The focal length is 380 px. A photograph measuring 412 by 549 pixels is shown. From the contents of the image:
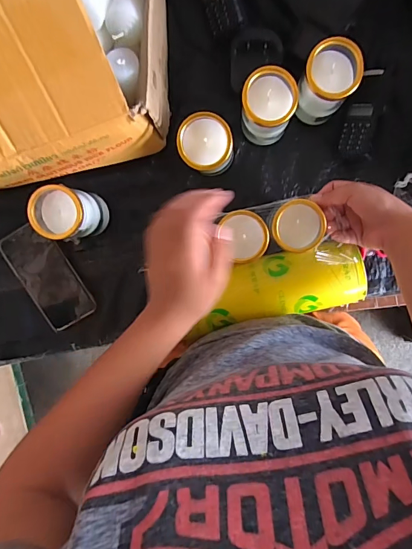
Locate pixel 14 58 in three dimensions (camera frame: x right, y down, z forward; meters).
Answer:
(-0.182, -0.206, 0.387)

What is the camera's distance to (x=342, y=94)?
1.426ft

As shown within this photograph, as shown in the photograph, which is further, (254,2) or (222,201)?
(254,2)

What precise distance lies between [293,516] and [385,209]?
1.118 feet

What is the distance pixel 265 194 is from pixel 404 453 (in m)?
0.425

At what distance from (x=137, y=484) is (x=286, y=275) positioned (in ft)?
1.112

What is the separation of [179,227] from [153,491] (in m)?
0.229

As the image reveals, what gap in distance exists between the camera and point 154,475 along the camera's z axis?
204 millimetres

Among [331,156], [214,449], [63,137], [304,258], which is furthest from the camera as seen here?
[331,156]

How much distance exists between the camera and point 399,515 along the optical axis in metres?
0.167

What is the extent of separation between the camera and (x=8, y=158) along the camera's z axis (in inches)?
16.85

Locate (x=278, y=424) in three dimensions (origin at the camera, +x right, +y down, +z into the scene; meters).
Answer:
(0.045, 0.092, 0.225)

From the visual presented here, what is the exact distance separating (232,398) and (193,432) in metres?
0.038

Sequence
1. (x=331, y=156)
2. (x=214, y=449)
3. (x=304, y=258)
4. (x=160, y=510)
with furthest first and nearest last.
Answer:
(x=331, y=156) > (x=304, y=258) > (x=214, y=449) > (x=160, y=510)

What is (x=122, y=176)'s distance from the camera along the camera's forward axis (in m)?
0.564

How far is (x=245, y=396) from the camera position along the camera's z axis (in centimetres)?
25.0

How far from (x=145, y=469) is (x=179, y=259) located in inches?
7.85

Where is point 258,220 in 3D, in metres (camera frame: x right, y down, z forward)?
(0.063, -0.064, 0.449)

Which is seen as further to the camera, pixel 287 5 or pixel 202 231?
pixel 287 5

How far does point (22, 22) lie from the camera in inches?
14.68

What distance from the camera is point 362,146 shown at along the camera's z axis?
19.77 inches

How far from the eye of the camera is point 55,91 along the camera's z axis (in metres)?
0.400
